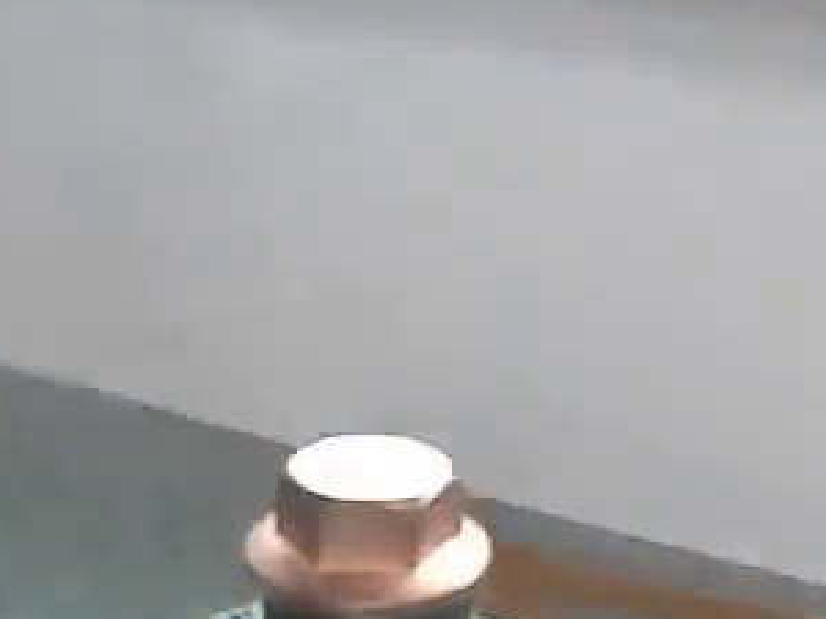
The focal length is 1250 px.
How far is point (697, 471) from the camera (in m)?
0.506
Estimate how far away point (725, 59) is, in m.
0.430
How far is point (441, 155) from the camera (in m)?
0.490
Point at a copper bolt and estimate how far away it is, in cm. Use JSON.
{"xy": [370, 535], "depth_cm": 10.9}
